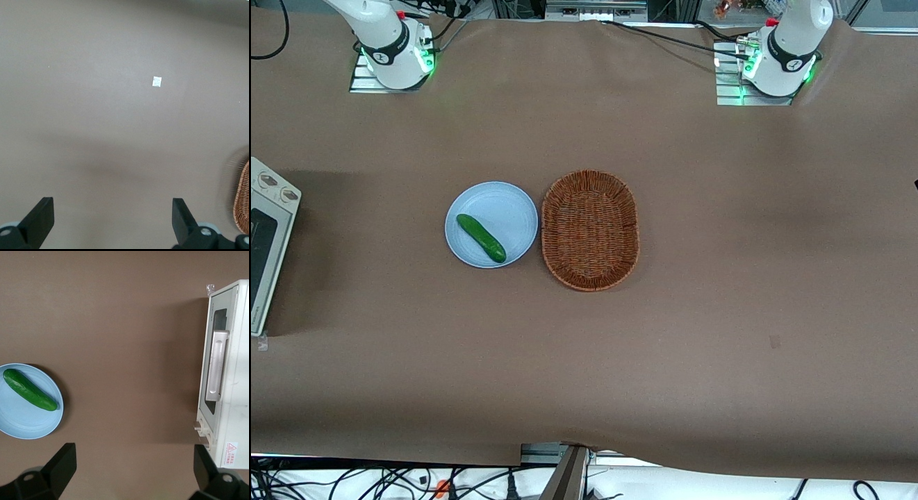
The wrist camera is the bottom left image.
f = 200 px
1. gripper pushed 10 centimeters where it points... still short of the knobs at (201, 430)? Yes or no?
yes
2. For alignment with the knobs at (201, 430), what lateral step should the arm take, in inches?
right: 5.3 inches
